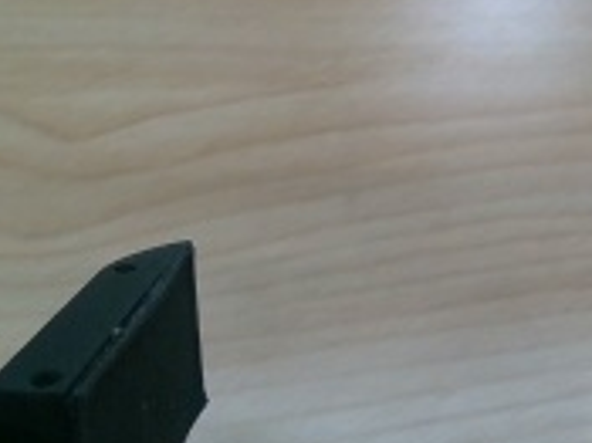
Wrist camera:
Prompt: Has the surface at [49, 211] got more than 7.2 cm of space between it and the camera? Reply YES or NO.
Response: YES

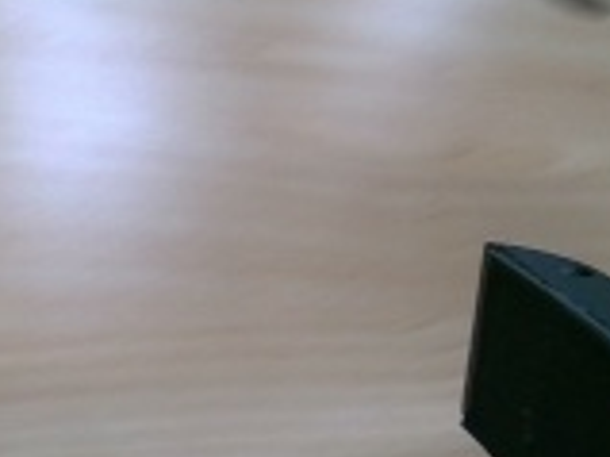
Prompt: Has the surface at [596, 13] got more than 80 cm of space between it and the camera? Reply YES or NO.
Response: NO

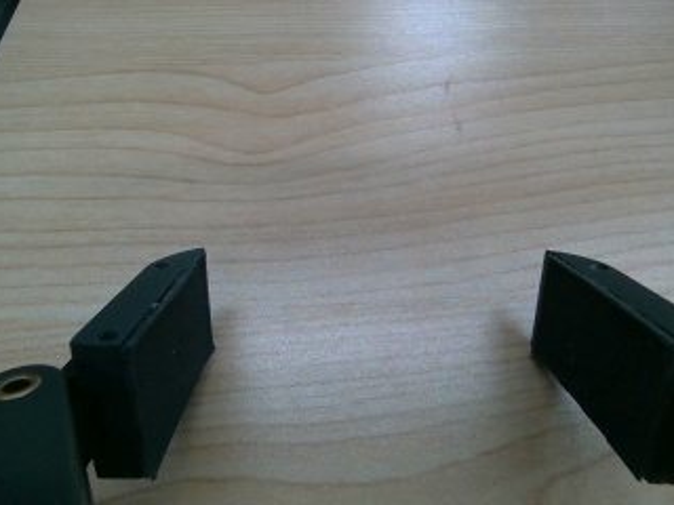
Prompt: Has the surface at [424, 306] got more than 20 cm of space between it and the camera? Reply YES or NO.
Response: NO

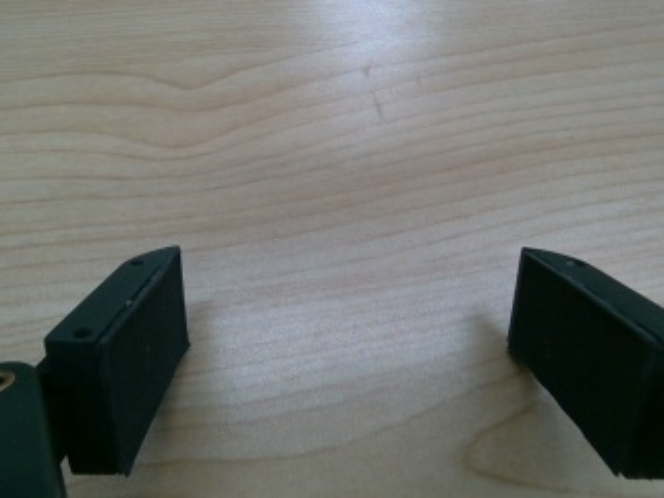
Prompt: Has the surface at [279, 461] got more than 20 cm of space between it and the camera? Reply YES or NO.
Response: NO

